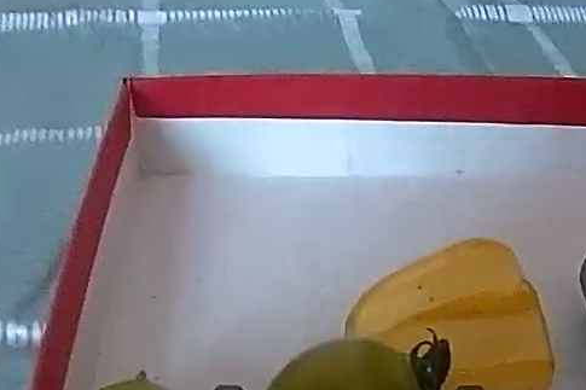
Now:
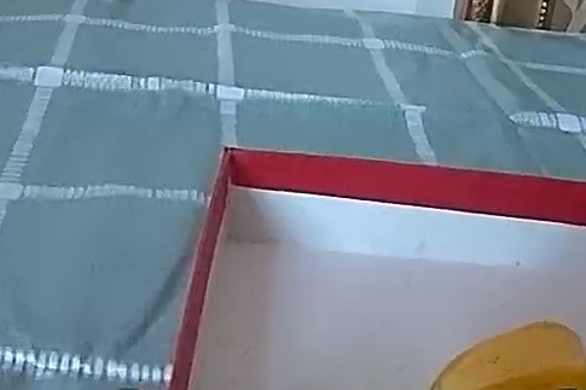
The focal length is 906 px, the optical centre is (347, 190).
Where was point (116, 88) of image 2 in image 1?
[33, 28]
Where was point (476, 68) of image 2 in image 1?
out of view
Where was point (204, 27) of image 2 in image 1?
out of view
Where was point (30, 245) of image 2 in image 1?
out of view
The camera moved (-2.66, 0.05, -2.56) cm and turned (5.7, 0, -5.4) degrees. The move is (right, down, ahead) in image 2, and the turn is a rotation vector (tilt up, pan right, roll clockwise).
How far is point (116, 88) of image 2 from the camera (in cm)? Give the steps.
Match in image 1: (33, 28)
Lens distortion: too large to triangulate
Estimated depth ~ 42.9 cm
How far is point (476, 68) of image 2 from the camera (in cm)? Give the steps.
Match in image 1: out of view, so can't triangulate
Estimated depth ~ 54.2 cm
